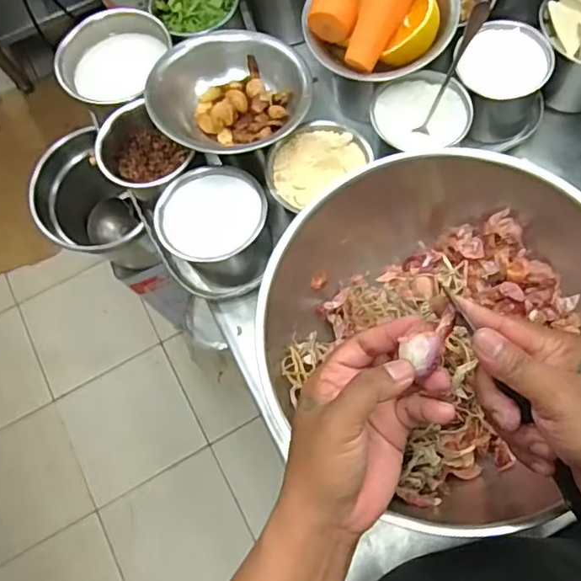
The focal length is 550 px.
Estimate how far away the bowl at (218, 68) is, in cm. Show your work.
Opposite edges: (144, 91), (311, 91)
True size ≈ 15.9 cm
Size in the image = 311 − 144 = 167 px
Distance = focal length × true size / size in the image = 550 × 15.9 / 167 = 52.4 cm
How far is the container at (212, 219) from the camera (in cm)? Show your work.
Opposite edges: (219, 166), (219, 286)
True size ≈ 11.8 cm
Size in the image = 286 − 166 = 120 px
Distance = focal length × true size / size in the image = 550 × 11.8 / 120 = 54.1 cm
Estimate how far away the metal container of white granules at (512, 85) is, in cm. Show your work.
Opposite edges: (503, 20), (503, 151)
True size ≈ 14.0 cm
Size in the image = 151 − 20 = 131 px
Distance = focal length × true size / size in the image = 550 × 14.0 / 131 = 58.8 cm
